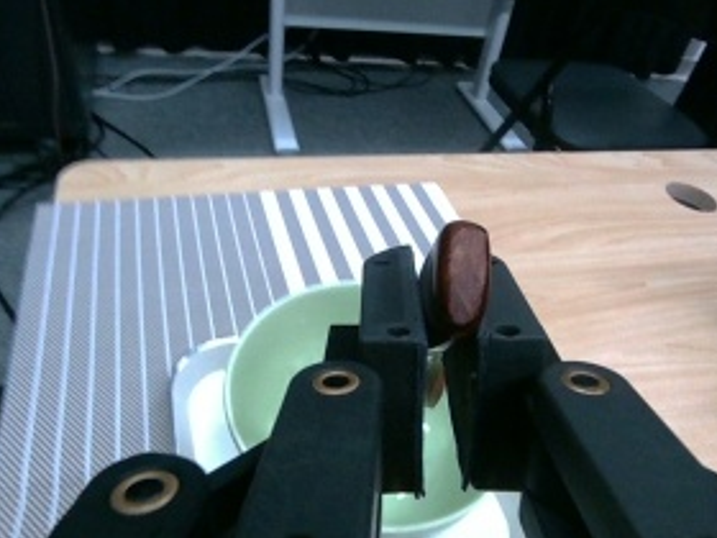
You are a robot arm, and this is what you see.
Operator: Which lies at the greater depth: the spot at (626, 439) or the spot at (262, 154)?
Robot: It would be the spot at (262, 154).
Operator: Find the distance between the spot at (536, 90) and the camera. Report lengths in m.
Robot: Somewhere near 1.00 m.
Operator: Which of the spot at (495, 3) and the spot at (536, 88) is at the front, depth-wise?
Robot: Pretty sure it's the spot at (536, 88).
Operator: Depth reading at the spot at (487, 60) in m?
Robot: I'd say 1.94 m.
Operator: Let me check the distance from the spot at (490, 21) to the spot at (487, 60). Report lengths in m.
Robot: About 0.12 m, straight-line.
